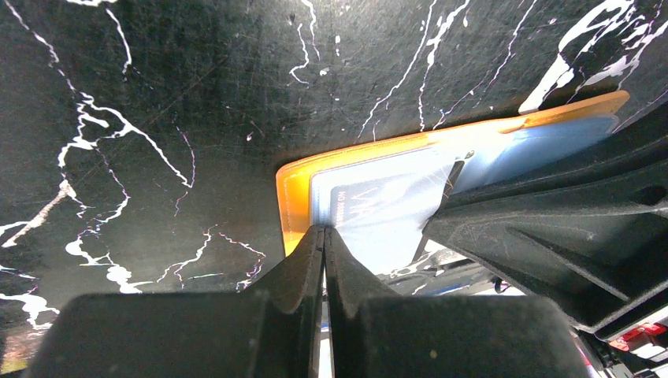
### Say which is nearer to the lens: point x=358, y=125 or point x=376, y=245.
point x=358, y=125

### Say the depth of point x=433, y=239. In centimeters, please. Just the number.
16.5

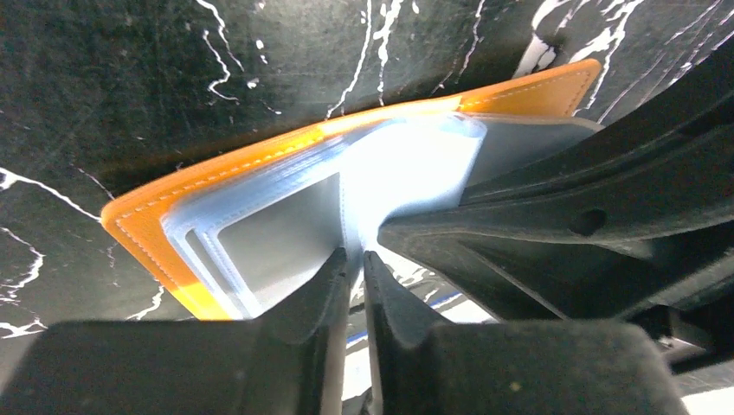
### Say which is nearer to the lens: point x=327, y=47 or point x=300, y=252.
point x=327, y=47

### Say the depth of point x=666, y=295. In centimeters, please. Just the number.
9.4

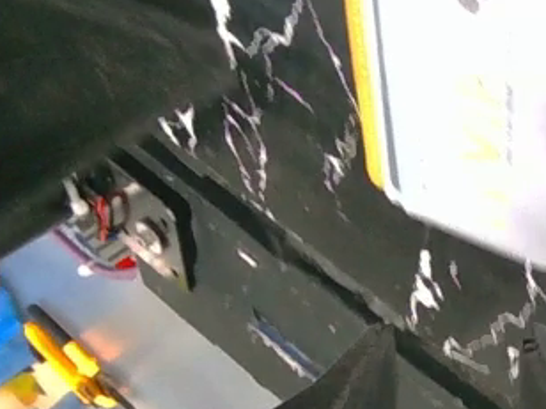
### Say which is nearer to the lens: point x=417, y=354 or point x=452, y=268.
point x=452, y=268

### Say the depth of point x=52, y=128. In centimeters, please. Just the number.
16.3

